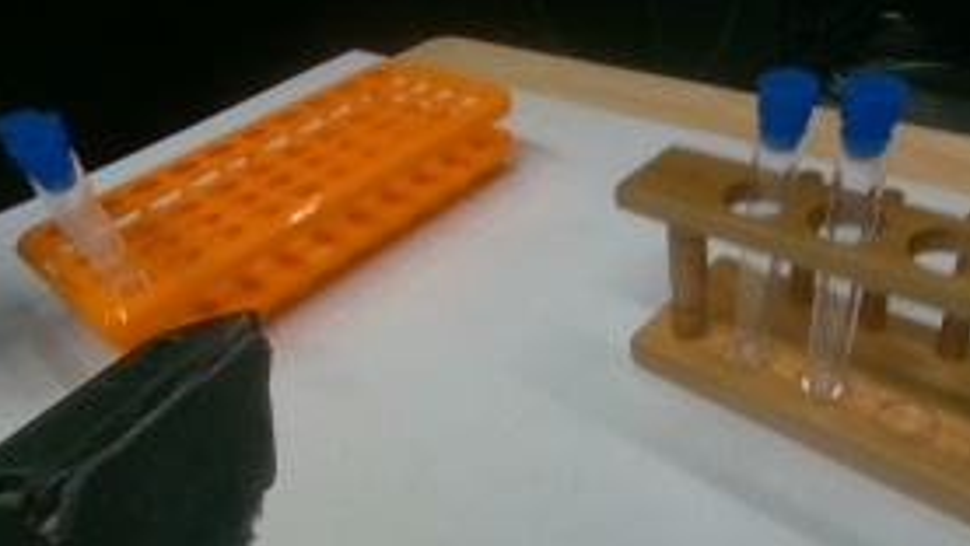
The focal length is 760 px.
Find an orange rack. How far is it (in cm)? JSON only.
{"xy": [260, 211], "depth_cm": 36.6}
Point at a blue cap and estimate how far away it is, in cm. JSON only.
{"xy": [789, 82], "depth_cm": 21.6}
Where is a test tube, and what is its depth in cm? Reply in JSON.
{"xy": [877, 92], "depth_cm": 20.2}
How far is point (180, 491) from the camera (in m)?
0.07
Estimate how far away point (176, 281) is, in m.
0.33
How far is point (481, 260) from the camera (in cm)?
38.9
